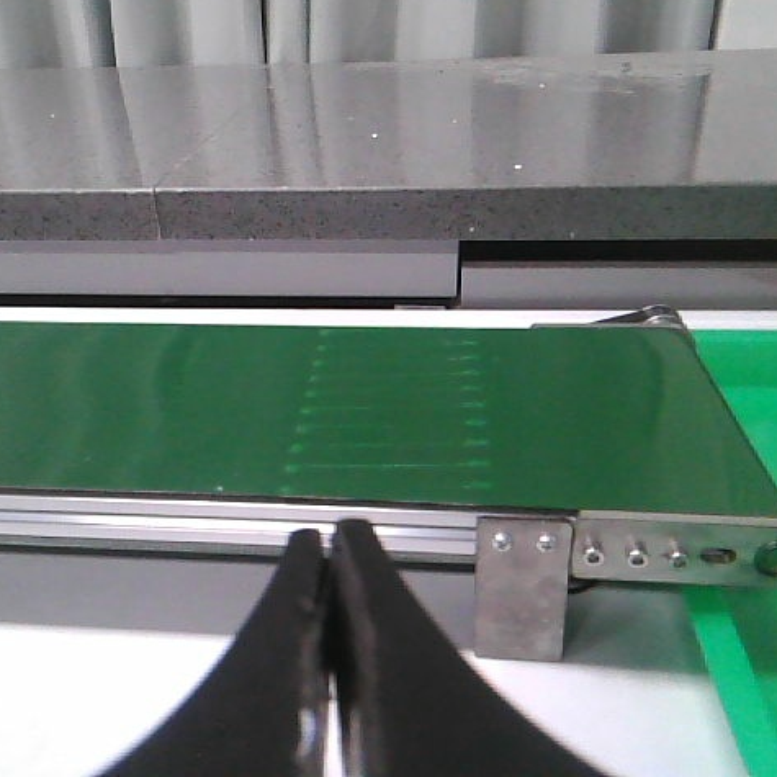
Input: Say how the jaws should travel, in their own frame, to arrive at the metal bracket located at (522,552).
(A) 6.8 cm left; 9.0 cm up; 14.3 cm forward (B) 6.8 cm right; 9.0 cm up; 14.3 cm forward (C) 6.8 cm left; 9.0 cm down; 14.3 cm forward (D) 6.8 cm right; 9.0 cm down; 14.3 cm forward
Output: (D) 6.8 cm right; 9.0 cm down; 14.3 cm forward
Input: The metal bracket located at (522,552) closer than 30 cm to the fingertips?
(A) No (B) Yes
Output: (B) Yes
